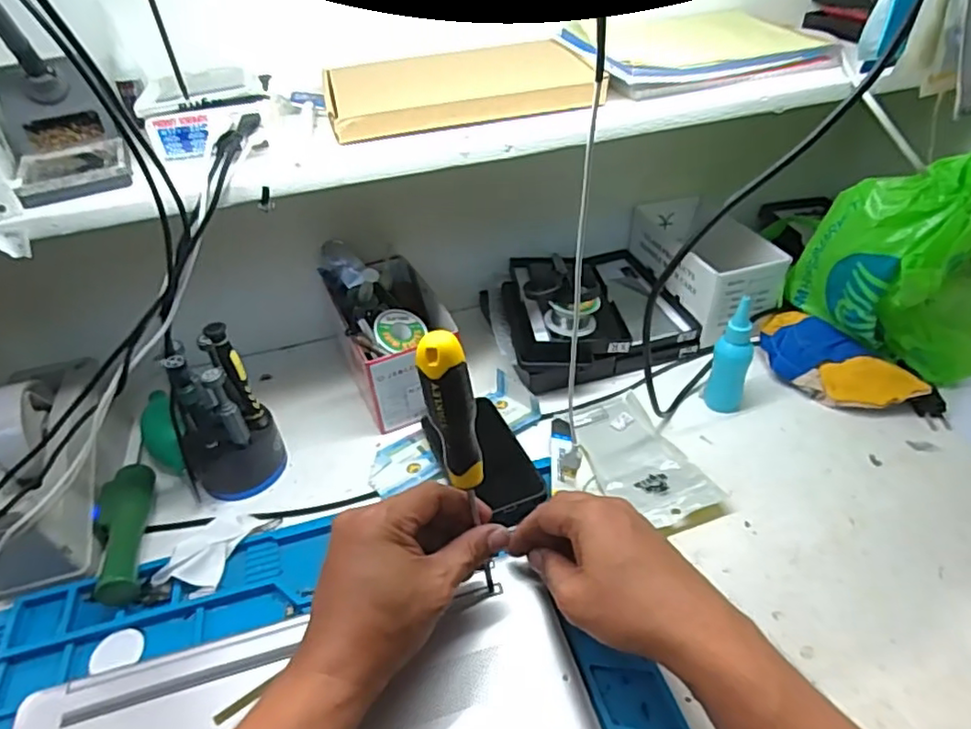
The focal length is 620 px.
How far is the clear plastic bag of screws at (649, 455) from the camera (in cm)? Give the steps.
Endpoints: (586, 409), (693, 526)
True span ≈ 14.7 cm
Span in pixels = √((693 − 586)² + (526 − 409)²) = 159 px
Distance = focal length × true span / span in pixels = 620 × 14.7 / 159 = 57.3 cm
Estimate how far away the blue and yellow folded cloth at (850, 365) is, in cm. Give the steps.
Endpoints: (758, 320), (902, 404)
True span ≈ 17.2 cm
Span in pixels = √((902 − 758)² + (404 − 320)²) = 167 px
Distance = focal length × true span / span in pixels = 620 × 17.2 / 167 = 63.9 cm
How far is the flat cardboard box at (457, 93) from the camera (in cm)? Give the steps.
Endpoints: (325, 106), (594, 65)
True span ≈ 22.9 cm
Span in pixels = √((594 − 325)² + (106 − 65)²) = 272 px
Distance = focal length × true span / span in pixels = 620 × 22.9 / 272 = 52.2 cm
